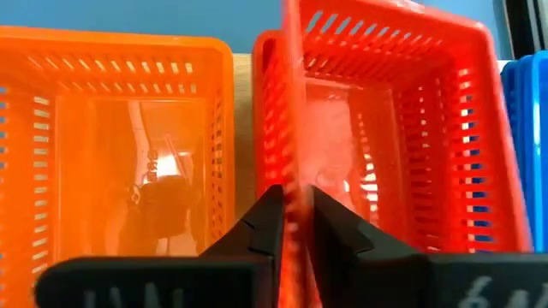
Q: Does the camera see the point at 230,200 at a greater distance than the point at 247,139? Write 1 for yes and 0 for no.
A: 0
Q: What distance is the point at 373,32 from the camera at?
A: Roughly 0.143 metres.
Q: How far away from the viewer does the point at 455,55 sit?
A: Roughly 0.154 metres.
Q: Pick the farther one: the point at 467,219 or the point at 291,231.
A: The point at 467,219.
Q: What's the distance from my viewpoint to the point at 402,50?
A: Roughly 0.158 metres.
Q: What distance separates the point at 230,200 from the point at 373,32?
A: Roughly 0.112 metres.
